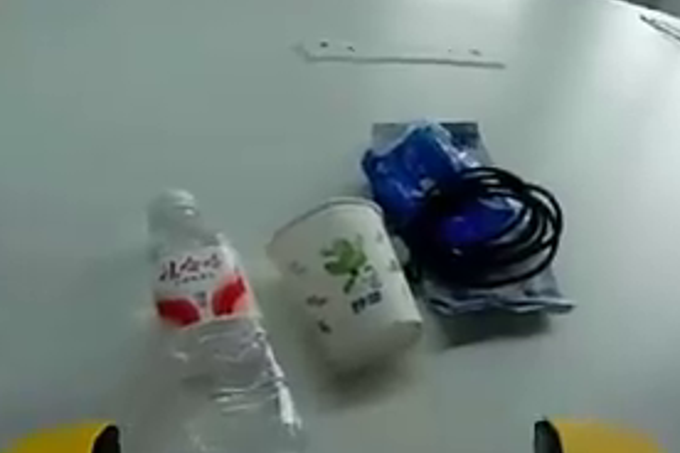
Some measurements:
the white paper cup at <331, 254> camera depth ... 274 millimeters
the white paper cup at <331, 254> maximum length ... 89 millimeters
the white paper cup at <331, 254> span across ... 57 millimeters
